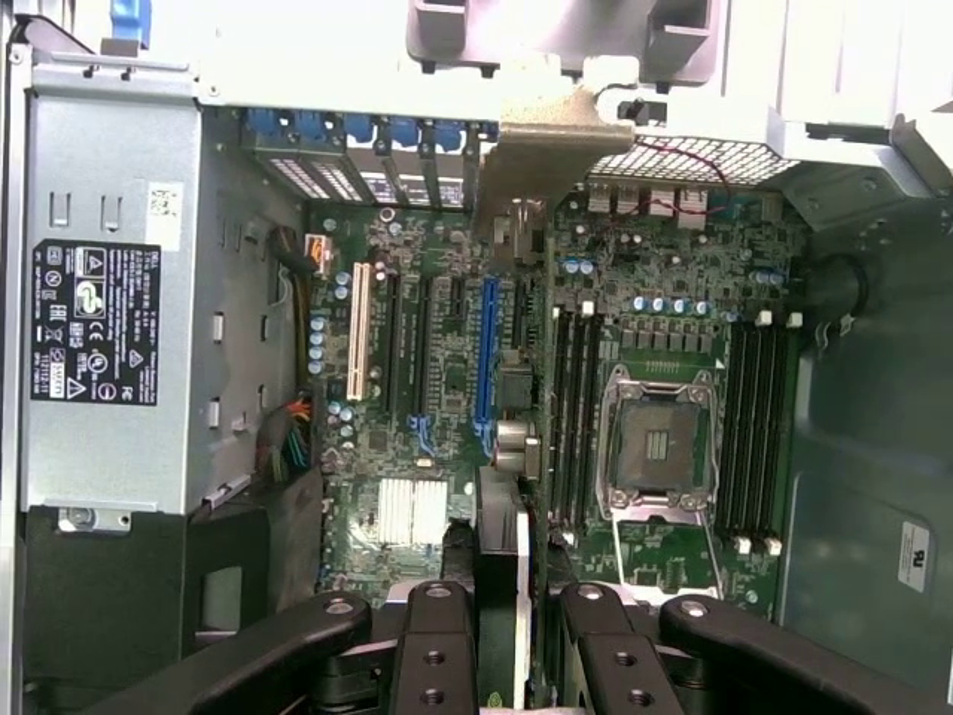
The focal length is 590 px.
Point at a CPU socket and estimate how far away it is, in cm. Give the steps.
Position in the image: (657, 469)
Edge pixels: (654, 514), (663, 383)
Span in the image = √((663 − 654)² + (514 − 383)²) = 131 px
Actual span ≈ 8.5 cm
Depth = focal length × actual span / span in the image = 590 × 8.5 / 131 = 38.3 cm
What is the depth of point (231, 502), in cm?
26.8
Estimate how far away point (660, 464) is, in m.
0.384
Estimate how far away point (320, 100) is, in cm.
22.5
